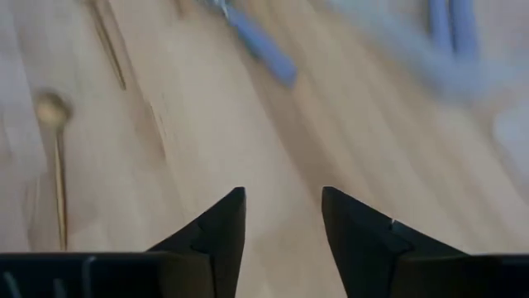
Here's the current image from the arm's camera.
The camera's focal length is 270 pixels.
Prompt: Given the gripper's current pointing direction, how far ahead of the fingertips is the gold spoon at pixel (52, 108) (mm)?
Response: Around 194 millimetres

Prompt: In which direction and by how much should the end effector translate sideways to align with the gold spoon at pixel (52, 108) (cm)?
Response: 24.5 centimetres left

